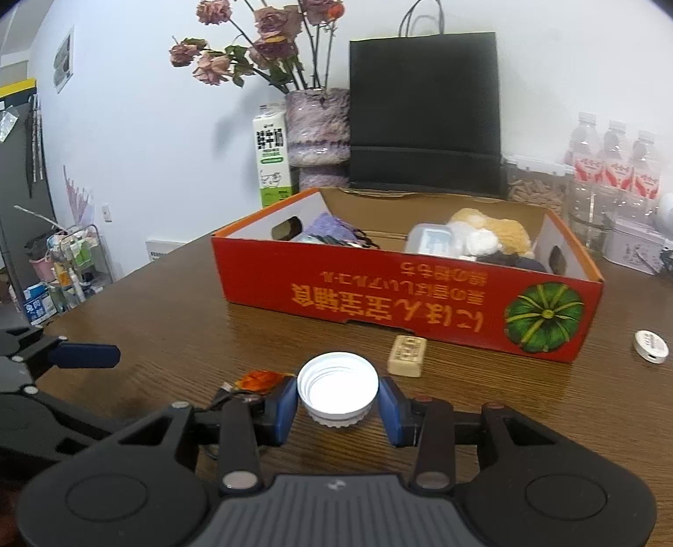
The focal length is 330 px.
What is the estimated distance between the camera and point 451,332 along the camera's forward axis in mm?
232

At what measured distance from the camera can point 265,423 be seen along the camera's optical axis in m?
0.085

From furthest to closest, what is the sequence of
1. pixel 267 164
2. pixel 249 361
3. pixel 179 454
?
pixel 267 164 > pixel 249 361 > pixel 179 454

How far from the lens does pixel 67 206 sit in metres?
1.592

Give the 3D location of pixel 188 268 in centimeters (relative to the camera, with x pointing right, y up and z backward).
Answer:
(-20.8, 1.1, -42.9)

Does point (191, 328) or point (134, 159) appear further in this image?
point (134, 159)

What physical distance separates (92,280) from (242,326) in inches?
71.33

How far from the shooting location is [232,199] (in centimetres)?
88.4

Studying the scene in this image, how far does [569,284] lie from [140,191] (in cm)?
135.9

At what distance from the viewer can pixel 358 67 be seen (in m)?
0.482

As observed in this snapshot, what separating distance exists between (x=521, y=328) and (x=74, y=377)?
38.2cm

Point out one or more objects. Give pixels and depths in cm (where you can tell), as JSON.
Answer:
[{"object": "small white round disc", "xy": [650, 346]}, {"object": "white bottle cap", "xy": [337, 387], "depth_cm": 14.3}, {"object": "red cardboard box", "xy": [381, 297], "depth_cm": 24.5}, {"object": "small beige block", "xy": [406, 361], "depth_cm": 20.9}]

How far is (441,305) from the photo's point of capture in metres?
0.226

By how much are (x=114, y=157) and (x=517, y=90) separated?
1.455 meters

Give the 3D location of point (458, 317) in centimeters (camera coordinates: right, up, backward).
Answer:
(8.8, -3.1, -22.5)

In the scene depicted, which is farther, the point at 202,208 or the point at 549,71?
the point at 202,208

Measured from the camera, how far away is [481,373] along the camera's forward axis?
206mm

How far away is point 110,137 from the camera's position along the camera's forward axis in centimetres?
109.3
